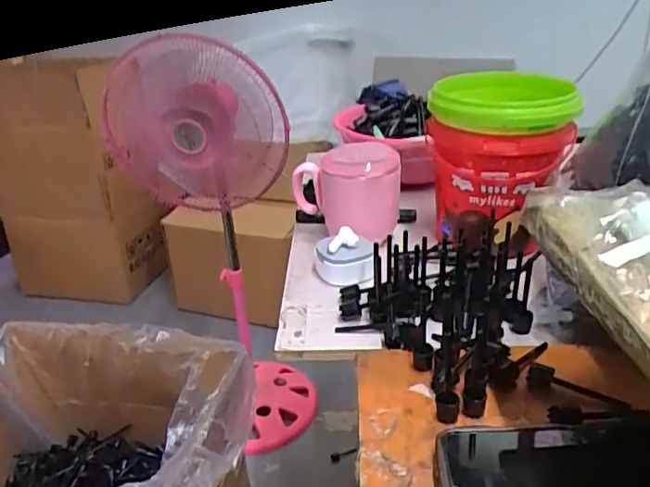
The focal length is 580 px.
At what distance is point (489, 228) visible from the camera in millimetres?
522

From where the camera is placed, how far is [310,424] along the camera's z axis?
132.0 centimetres

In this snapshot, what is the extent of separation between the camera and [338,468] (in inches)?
48.18

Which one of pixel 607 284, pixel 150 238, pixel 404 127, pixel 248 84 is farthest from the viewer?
pixel 150 238

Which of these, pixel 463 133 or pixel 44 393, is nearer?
pixel 463 133

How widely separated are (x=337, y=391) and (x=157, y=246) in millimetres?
746

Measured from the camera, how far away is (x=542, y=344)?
0.427 m

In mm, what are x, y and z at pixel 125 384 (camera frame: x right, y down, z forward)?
(-347, 246, 1010)

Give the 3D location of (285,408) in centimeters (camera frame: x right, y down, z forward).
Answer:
(-9.4, 39.0, 136.8)

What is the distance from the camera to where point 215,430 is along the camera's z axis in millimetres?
739

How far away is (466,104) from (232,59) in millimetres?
578

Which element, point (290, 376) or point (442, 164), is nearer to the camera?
point (442, 164)

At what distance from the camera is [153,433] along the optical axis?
102.5cm

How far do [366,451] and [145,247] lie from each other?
63.81 inches

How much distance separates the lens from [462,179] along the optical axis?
0.526m

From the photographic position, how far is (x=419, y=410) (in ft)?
1.247

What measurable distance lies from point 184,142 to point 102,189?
2.709ft

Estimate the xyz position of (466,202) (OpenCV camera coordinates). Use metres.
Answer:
(0.132, -0.038, 0.539)

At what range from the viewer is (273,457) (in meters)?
1.272

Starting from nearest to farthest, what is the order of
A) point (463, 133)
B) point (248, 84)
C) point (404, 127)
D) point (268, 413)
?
point (463, 133), point (404, 127), point (248, 84), point (268, 413)

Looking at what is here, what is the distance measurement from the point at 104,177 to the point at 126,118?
29.56 inches

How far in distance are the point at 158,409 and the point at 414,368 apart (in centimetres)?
71.6

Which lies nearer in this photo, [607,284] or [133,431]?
[607,284]
